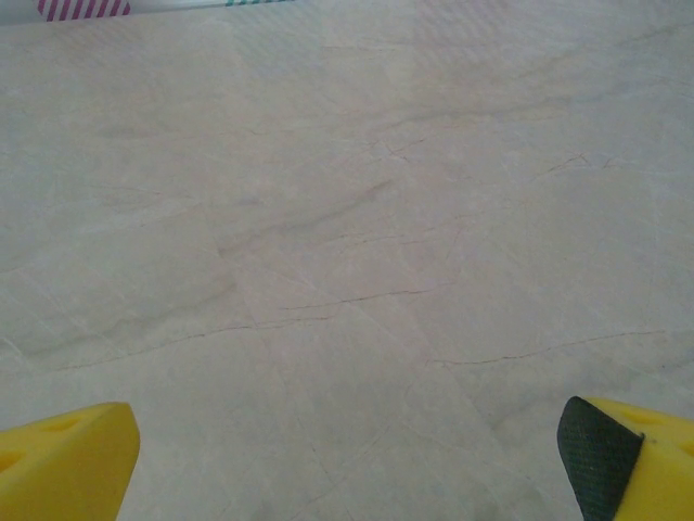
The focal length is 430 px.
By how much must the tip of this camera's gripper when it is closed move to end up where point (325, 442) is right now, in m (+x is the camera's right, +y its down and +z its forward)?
(-0.007, 0.027, 0.053)

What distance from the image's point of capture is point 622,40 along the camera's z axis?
28.9cm

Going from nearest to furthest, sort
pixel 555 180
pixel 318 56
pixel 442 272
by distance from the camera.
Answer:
pixel 442 272 < pixel 555 180 < pixel 318 56

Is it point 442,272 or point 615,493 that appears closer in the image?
point 615,493

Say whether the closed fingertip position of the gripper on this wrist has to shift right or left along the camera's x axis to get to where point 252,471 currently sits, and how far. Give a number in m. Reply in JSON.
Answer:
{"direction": "left", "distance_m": 0.032}

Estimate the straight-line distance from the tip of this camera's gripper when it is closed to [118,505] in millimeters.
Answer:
50

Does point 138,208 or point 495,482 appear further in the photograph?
point 138,208

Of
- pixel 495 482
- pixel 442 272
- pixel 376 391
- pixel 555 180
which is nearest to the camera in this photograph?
pixel 495 482

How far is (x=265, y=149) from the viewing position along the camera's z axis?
24.7cm

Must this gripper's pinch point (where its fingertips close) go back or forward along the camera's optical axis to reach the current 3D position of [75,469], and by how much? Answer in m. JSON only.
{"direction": "back", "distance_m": 0.019}

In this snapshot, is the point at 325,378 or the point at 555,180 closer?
the point at 325,378

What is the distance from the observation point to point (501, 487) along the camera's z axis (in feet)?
0.44

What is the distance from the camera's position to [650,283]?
17.3 centimetres

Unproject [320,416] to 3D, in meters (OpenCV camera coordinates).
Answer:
(-0.008, 0.055, 0.152)

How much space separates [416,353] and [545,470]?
56 millimetres

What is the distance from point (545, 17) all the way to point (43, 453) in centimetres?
38.6

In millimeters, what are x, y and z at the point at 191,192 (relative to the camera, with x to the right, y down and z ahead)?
(-81, -37, 230)

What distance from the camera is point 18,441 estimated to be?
2.86 inches

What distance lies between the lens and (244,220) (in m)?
0.21

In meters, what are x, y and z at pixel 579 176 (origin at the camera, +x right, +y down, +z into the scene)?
(0.120, -0.043, 0.213)

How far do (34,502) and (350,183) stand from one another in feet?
0.60

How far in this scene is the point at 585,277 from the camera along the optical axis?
17.7 cm

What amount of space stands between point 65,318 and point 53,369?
2.4 centimetres

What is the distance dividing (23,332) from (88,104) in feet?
0.61

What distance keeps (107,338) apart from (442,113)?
0.21 metres

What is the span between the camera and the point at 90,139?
10.61 inches

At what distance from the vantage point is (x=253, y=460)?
0.14m
